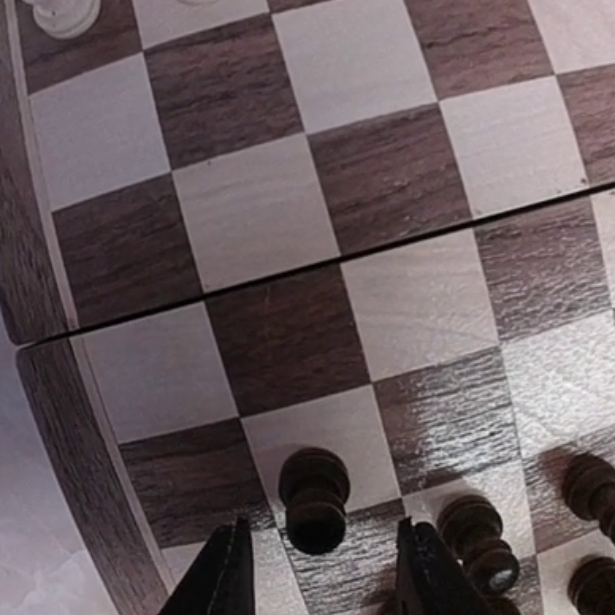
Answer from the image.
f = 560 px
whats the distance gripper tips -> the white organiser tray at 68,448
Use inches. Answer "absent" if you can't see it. absent
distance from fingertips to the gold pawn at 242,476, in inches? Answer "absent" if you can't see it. absent
